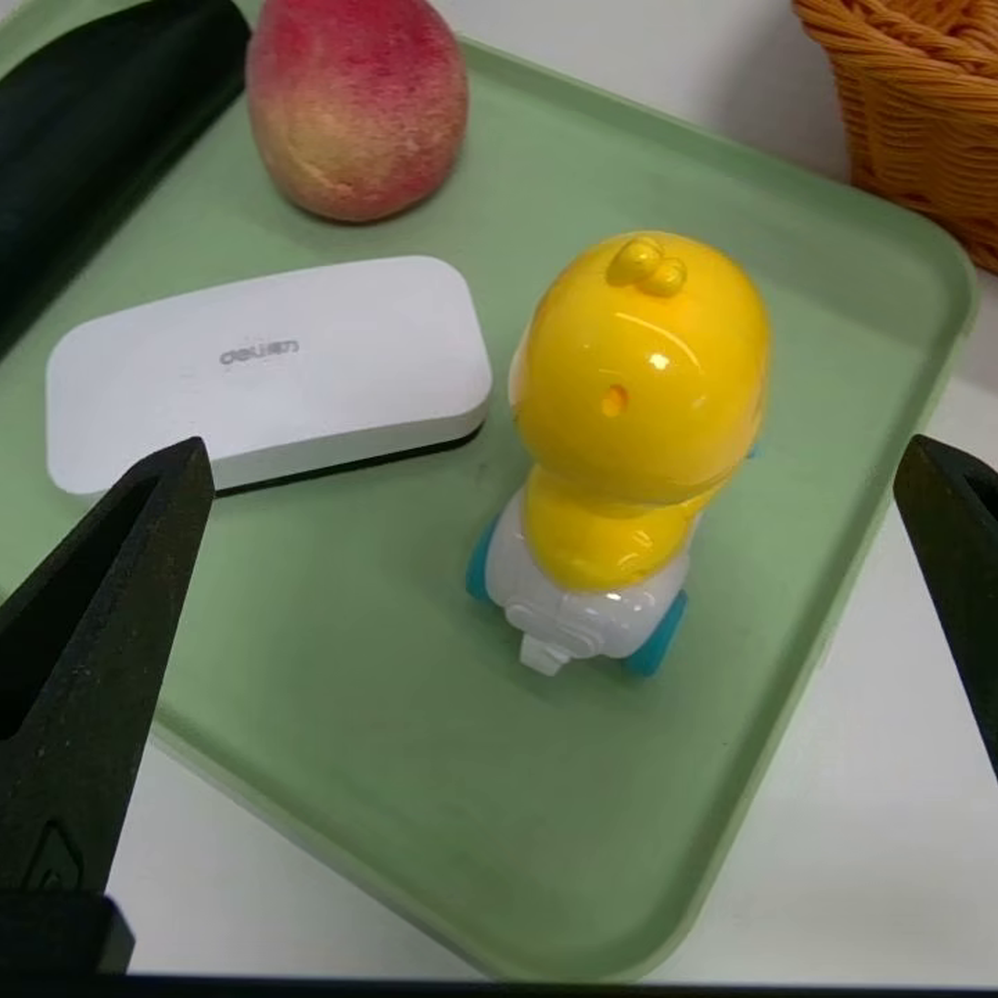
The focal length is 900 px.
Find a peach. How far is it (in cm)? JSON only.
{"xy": [351, 71], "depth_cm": 26.5}
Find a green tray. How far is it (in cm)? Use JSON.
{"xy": [517, 799], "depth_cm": 23.3}
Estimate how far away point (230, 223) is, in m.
0.32
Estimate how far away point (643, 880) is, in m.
0.22
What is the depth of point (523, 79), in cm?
34.1
